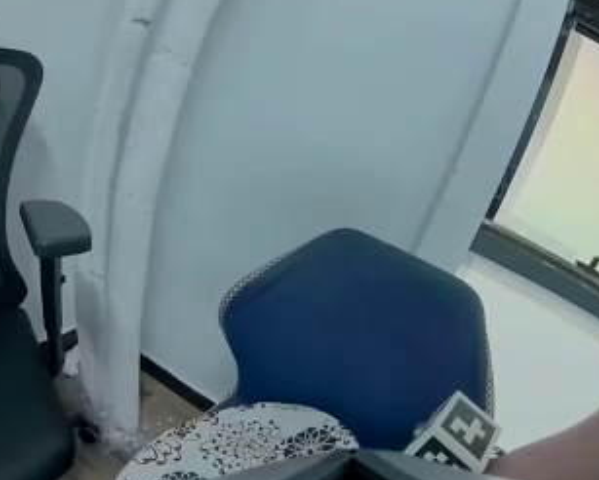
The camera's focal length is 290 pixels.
Which one is deeper in the image, the spot seen at [227, 449] or pixel [543, 336]? Reply in plain English.
Answer: Pixel [543, 336] is further.
Pixel [162, 344] further away than pixel [568, 131]? (Y/N)
Answer: Y
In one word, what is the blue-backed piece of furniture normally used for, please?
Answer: Sitting
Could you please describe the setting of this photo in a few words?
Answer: Indoors, beside a pale wall
Of pixel [402, 367] and pixel [344, 116], which is a longer way from the camera? Reply in plain English.
Answer: pixel [344, 116]
hey which is further back, pixel [116, 159] or the chair seen at [352, 320]
Reply in plain English.
Answer: I think pixel [116, 159].
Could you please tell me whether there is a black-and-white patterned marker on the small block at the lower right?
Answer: Yes, the block has a black-and-white marker on it.
